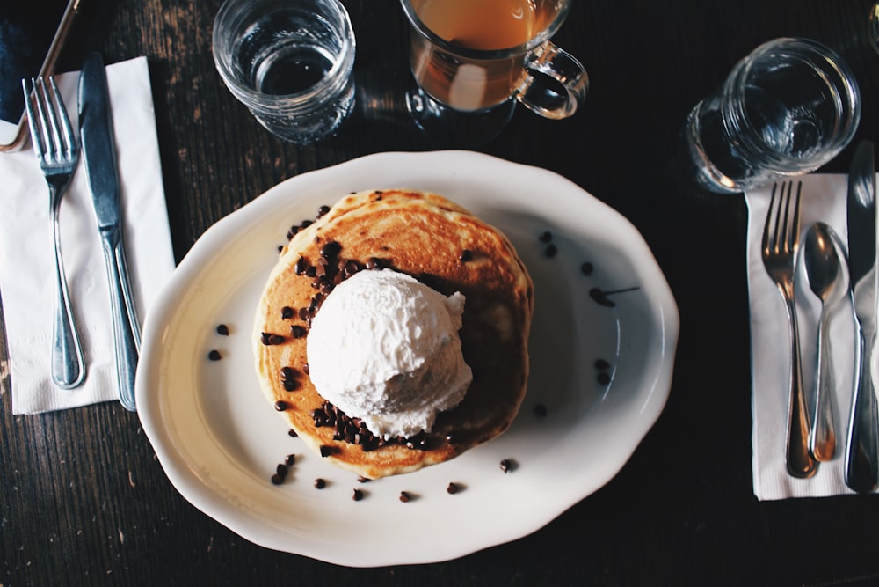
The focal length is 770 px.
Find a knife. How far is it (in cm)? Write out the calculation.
Location: (108, 216)
Edge pixels: (90, 55), (132, 409)
Apparent size = √((132 − 90)² + (409 − 55)²) = 356 px
True size ≈ 21.2 cm
Distance from the camera = focal length × true size / apparent size = 770 × 21.2 / 356 = 45.9 cm
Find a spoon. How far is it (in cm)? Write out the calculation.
Location: (829, 296)
Edge pixels: (824, 223), (824, 459)
Apparent size = 459 − 223 = 236 px
True size ≈ 14.1 cm
Distance from the camera = focal length × true size / apparent size = 770 × 14.1 / 236 = 46.0 cm
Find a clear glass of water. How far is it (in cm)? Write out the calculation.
Location: (773, 117)
Edge pixels: (696, 166), (849, 69)
Apparent size = √((849 − 696)² + (166 − 69)²) = 181 px
True size ≈ 10.8 cm
Distance from the camera = focal length × true size / apparent size = 770 × 10.8 / 181 = 45.9 cm
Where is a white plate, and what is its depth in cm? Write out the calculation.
Location: (492, 499)
Edge pixels: (145, 424), (677, 323)
Apparent size = √((677 − 145)² + (424 − 323)²) = 542 px
True size ≈ 32.0 cm
Distance from the camera = focal length × true size / apparent size = 770 × 32.0 / 542 = 45.5 cm
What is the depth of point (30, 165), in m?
0.461
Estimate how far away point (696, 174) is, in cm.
46.9
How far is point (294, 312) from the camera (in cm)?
42.0
